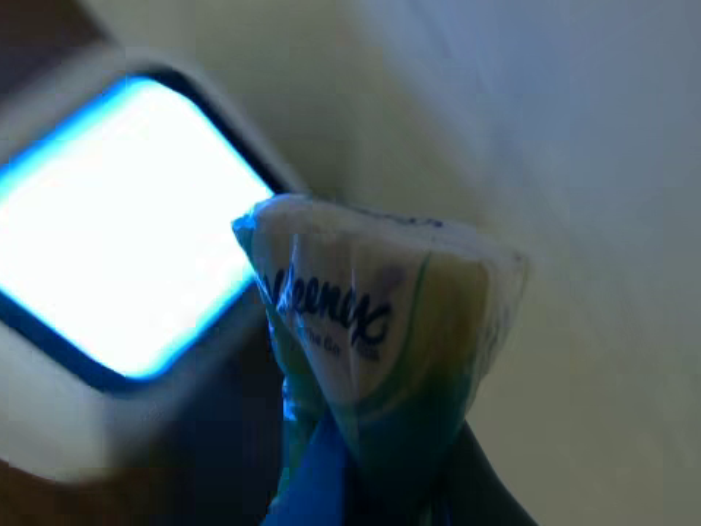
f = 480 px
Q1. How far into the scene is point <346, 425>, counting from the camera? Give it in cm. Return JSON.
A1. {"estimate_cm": 7.0}

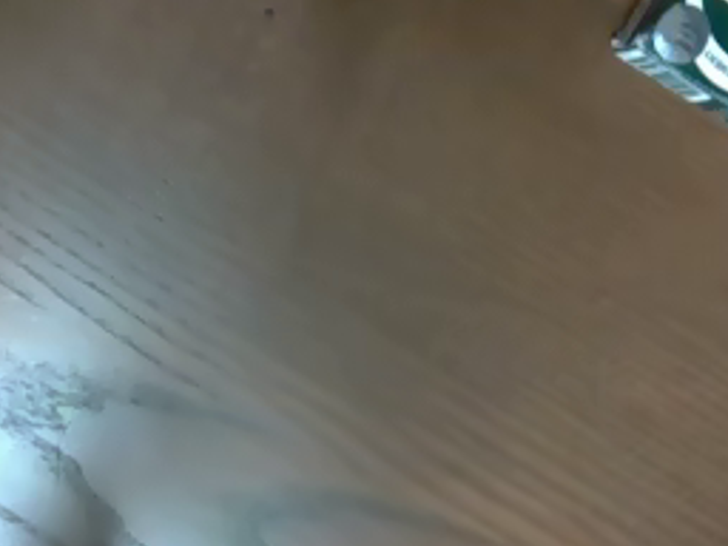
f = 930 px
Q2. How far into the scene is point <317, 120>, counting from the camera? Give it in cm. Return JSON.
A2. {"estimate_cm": 31.8}

